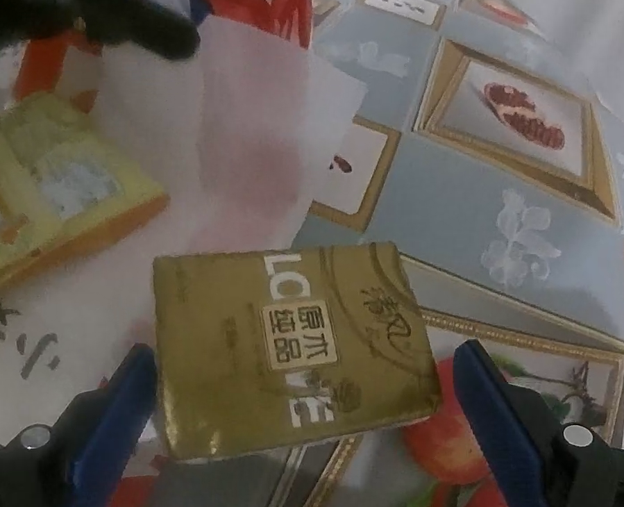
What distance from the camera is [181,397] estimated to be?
3.84 inches

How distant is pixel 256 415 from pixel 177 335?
0.092 feet

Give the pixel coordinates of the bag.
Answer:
[255,115]

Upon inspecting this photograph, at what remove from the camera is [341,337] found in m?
0.112

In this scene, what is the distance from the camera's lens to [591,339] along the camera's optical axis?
6.51 inches

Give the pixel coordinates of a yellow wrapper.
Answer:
(26,191)

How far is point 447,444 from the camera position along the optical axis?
13.4 centimetres

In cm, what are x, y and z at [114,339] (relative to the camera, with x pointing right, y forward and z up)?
(-6.9, 14.0, -3.1)

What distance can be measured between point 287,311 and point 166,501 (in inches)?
2.91

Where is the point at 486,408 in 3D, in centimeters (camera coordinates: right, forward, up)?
(4.1, 9.2, -3.7)

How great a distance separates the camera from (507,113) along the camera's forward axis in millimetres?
250

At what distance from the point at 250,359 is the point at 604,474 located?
8.6 centimetres

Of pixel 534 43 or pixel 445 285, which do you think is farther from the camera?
pixel 534 43

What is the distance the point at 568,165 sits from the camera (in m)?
0.231

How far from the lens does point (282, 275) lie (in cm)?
11.6

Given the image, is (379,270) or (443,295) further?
(443,295)

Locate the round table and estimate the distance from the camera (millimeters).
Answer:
(540, 226), 198 millimeters

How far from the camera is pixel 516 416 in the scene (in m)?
0.082

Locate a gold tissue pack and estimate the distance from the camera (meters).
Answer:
[290, 344], 0.108 meters

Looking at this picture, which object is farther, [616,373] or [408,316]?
[616,373]

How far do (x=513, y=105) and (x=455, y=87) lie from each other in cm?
4.4
